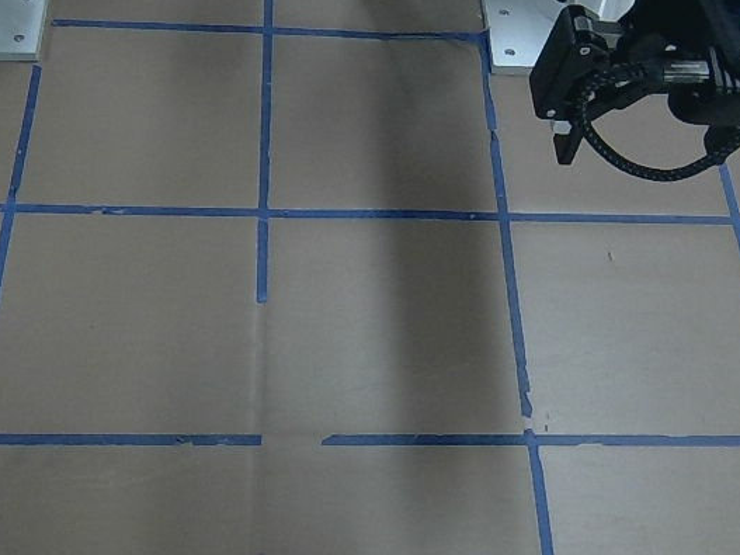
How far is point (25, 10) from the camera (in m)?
1.082
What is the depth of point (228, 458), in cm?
84.0
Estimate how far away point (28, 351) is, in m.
0.888
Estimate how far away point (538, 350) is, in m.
0.907
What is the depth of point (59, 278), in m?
0.926
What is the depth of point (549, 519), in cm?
83.1
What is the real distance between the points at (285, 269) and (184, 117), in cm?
21.7
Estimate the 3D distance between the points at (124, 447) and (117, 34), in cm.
48.7
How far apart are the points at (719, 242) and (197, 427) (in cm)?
54.8
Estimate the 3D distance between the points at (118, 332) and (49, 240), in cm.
12.4
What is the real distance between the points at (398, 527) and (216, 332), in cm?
24.3
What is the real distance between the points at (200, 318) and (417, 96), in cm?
34.8
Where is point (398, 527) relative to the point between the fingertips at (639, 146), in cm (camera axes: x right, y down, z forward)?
-12.9, 28.4, 24.1
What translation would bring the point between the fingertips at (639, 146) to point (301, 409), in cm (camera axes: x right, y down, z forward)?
-21.2, 19.0, 28.7
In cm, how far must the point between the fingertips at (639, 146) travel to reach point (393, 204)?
42.3
